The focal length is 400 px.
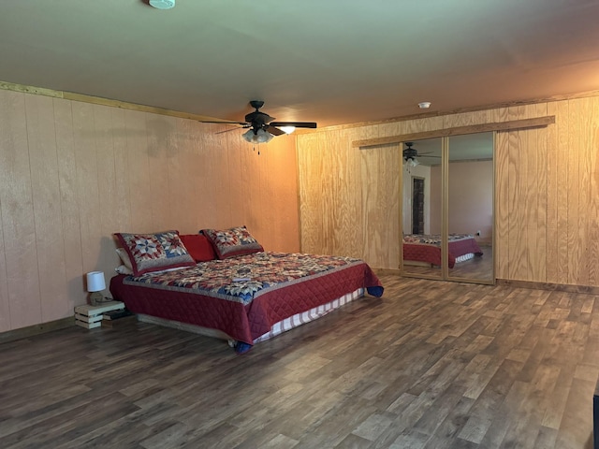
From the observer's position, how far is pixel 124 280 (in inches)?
168

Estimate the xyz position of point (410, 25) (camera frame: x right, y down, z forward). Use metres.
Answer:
(0.75, -1.35, 2.69)

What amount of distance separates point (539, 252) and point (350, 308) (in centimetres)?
265

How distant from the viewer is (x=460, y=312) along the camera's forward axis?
4.16m

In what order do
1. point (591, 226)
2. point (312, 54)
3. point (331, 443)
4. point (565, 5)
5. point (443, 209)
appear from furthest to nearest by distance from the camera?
1. point (443, 209)
2. point (591, 226)
3. point (312, 54)
4. point (565, 5)
5. point (331, 443)

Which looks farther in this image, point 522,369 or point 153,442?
point 522,369

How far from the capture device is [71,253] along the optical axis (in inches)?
165

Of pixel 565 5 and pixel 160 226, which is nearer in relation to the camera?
pixel 565 5

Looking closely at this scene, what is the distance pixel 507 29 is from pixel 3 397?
422 centimetres

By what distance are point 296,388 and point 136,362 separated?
53.2 inches

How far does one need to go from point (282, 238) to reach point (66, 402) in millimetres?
4643

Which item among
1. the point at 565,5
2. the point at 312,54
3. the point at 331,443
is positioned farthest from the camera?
the point at 312,54

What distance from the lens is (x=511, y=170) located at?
5203 millimetres

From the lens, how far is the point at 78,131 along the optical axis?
13.9 ft

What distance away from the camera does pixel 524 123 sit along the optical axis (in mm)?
5023

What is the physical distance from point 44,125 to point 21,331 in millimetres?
2034

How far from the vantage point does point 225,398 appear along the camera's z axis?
250 cm

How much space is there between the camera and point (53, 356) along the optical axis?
328cm

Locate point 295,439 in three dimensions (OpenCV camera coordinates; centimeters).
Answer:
(-2, 111, 205)

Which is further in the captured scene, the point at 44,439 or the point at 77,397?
the point at 77,397

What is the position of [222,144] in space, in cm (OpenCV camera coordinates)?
(-112, -116, 577)

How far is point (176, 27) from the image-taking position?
2.62 meters

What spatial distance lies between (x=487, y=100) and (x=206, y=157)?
12.3 ft
